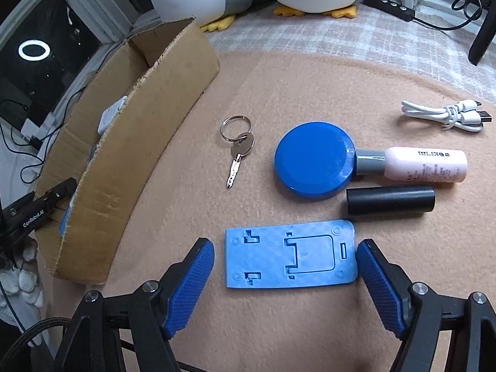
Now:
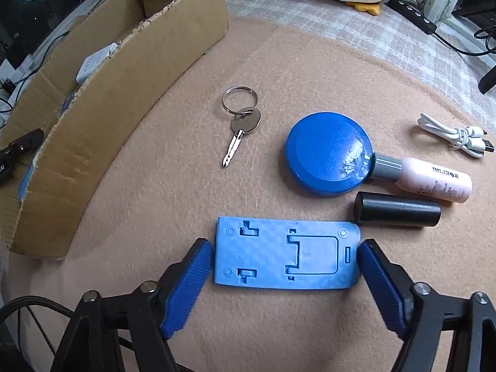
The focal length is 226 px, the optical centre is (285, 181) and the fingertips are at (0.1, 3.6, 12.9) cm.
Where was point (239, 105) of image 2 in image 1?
[236, 133]
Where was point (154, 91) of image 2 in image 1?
[165, 133]
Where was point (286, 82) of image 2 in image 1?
[274, 103]
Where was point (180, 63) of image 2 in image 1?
[181, 105]
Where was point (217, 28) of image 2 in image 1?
[207, 68]
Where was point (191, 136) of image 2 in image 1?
[200, 166]
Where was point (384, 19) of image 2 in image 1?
[361, 19]
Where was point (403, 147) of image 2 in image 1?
[391, 139]
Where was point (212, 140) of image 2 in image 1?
[217, 167]
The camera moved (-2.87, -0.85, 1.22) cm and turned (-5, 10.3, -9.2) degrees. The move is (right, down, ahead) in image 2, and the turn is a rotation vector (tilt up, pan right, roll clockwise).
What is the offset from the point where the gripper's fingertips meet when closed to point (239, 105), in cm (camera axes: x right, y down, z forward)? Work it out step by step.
In image 1: (236, 133)
Lens distortion: small
Without the rotation = (236, 133) rotated by (5, -10.3, 9.2) degrees = (200, 97)
Shift in x = 200 − 239 = -39 px
Pixels from centre = 200 − 285 = -85 px
Depth = (focal length × move right − pixels from centre × move ahead) ÷ shift = (226 × (-2.87) − (-85) × 1.22) ÷ (-39) = (-648.62 − (-103.7)) ÷ (-39) = -544.92 ÷ (-39) = 14.0 cm
Right of the camera ≈ -3.0 cm
Down from the camera ≈ -4.9 cm
From the fingertips = (right, down, depth) − fingertips = (-3.0, -4.9, 14.0) − (0.1, 3.6, 12.9) = (-3.1, -8.5, 1.1) cm
Between the fingers? no
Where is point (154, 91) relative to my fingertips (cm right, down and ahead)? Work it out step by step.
In image 1: (165, 133)
Lens distortion: too large to triangulate
Depth by eye ≈ 13.7 cm
Right of the camera ≈ -9.6 cm
Down from the camera ≈ -6.6 cm
From the fingertips = (right, down, depth) − fingertips = (-9.6, -6.6, 13.7) − (0.1, 3.6, 12.9) = (-9.7, -10.2, 0.8) cm
Between the fingers? no
